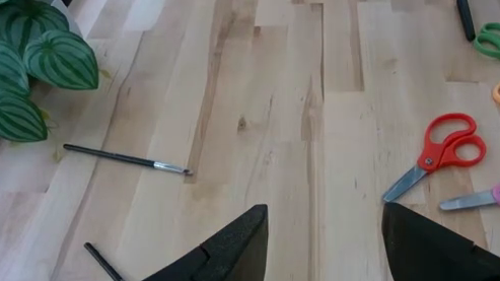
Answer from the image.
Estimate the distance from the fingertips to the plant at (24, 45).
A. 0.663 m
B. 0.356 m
B. 0.356 m

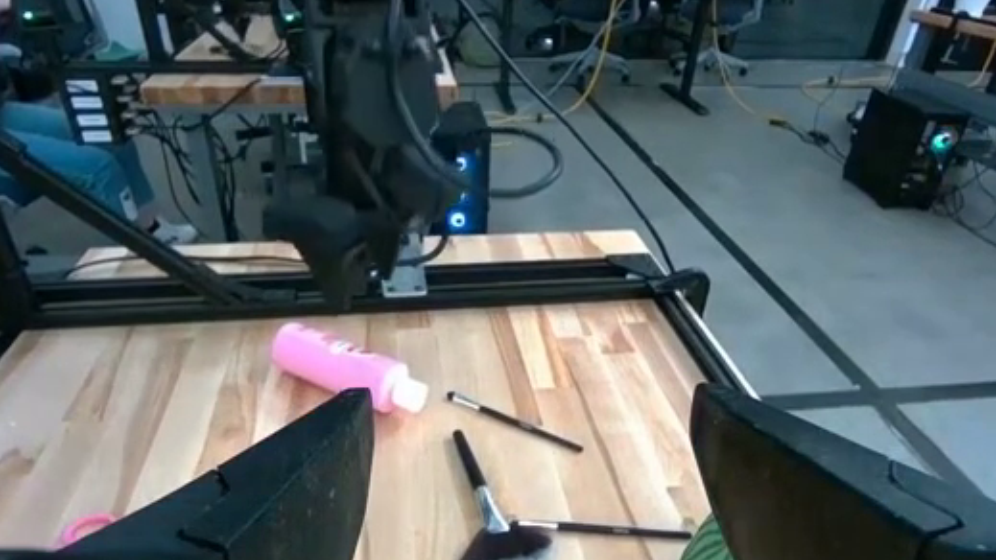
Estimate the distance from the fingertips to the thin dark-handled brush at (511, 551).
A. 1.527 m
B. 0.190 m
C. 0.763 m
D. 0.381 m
D. 0.381 m

